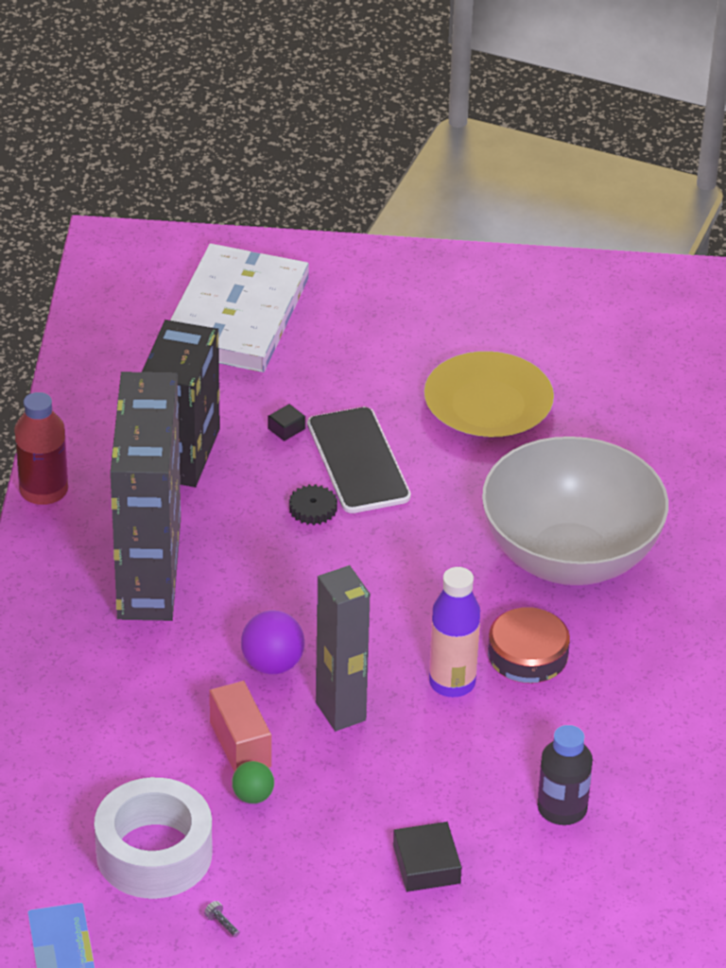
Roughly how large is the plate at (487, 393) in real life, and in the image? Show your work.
Real size: about 14.7 cm
Opposite edges: (424, 393), (553, 393)
Apparent size = 553 - 424 = 129 px
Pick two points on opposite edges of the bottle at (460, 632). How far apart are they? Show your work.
Real size: about 4.8 cm
Opposite edges: (431, 631), (478, 633)
Apparent size = sqrt((478 - 431)^2 + (633 - 631)^2) = 47 px
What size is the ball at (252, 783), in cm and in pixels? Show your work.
Real size: about 4.2 cm
Opposite edges: (252, 761), (252, 803)
Apparent size = 803 - 761 = 42 px
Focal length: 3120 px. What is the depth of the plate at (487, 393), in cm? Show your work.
Depth = focal length * real size / apparent size = 3120 * 14.7 / 129 = 355.5 cm
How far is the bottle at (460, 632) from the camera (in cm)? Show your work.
Depth = focal length * real size / apparent size = 3120 * 4.8 / 47 = 318.6 cm
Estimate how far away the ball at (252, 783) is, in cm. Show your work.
Depth = focal length * real size / apparent size = 3120 * 4.2 / 42 = 312.0 cm
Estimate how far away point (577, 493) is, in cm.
344.1
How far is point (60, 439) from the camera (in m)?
3.391
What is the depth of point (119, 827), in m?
3.075
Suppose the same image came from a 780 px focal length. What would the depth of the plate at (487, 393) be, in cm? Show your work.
Depth = focal length * real size / apparent size = 780 * 14.7 / 129 = 88.9 cm
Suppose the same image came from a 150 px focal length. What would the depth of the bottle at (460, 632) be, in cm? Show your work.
Depth = focal length * real size / apparent size = 150 * 4.8 / 47 = 15.3 cm
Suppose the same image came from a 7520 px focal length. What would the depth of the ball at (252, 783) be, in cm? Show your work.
Depth = focal length * real size / apparent size = 7520 * 4.2 / 42 = 752.0 cm
